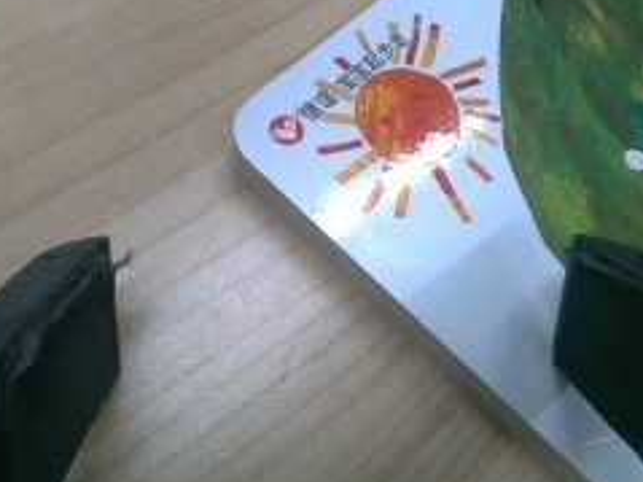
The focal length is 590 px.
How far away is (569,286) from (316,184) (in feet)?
0.155

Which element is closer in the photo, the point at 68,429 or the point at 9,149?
the point at 68,429

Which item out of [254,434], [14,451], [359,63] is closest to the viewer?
[14,451]

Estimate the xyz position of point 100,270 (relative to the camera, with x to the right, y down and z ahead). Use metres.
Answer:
(-0.031, 0.004, 0.079)

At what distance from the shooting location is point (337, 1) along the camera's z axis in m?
0.146

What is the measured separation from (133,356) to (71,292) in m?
0.035

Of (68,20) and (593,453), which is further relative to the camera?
(68,20)

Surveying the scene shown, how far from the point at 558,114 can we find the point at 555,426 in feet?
0.211

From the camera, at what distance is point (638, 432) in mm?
81

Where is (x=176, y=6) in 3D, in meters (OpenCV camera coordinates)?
(-0.035, -0.056, 0.136)

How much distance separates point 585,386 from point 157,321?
0.073 metres

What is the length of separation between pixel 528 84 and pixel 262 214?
0.064 meters

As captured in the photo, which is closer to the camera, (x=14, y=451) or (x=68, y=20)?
(x=14, y=451)

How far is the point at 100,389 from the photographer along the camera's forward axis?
8.1 cm

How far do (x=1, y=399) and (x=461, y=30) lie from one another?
0.384 ft

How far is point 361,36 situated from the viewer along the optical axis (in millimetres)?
127

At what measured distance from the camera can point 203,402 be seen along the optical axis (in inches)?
4.07

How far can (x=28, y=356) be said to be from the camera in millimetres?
60

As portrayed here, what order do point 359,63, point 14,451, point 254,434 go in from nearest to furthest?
point 14,451, point 254,434, point 359,63

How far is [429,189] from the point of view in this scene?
11.6 cm

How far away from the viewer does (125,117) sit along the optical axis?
4.80 inches

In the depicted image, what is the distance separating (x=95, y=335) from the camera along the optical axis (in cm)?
7.8

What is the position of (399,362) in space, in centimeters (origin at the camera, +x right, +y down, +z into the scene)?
(1.5, 2.3, 11.3)
